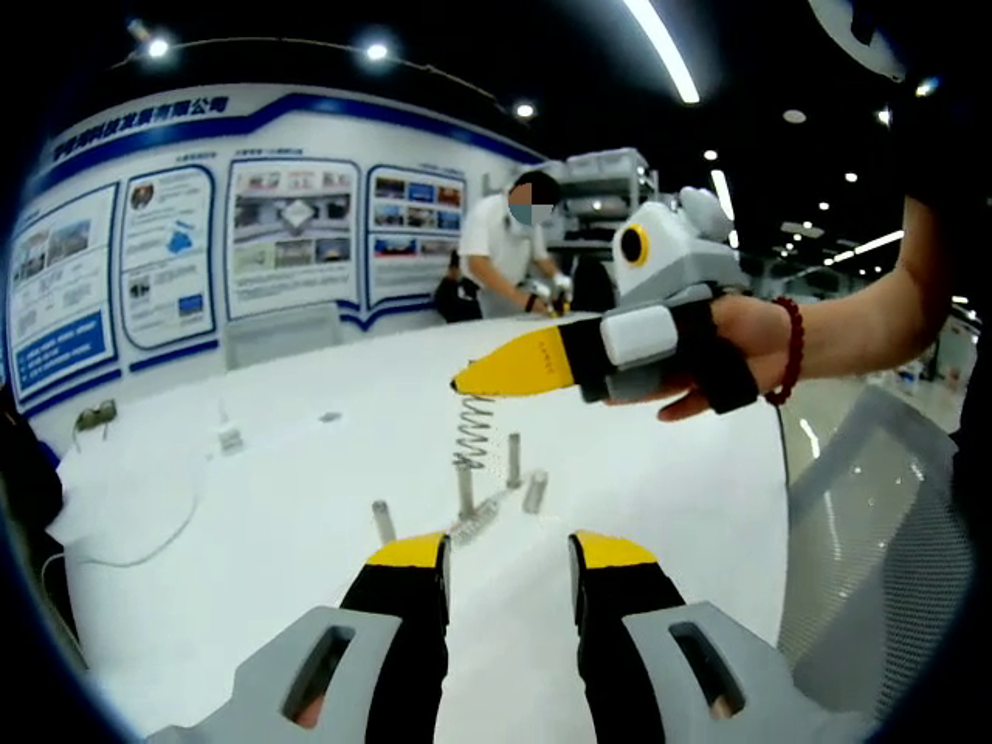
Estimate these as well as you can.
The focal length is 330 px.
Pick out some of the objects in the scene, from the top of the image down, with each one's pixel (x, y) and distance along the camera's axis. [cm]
1. gray metal shelf: [625, 185]; 214.1 cm
2. blue white wall poster: [414, 216]; 231.0 cm
3. blue white wall poster: [292, 230]; 163.4 cm
4. gray mesh chair: [258, 340]; 84.5 cm
5. silver metal cylinder: [513, 464]; 31.4 cm
6. silver metal cylinder: [533, 498]; 29.3 cm
7. silver metal cylinder: [380, 510]; 20.1 cm
8. silver metal cylinder: [467, 510]; 27.0 cm
9. metal spring: [462, 533]; 25.4 cm

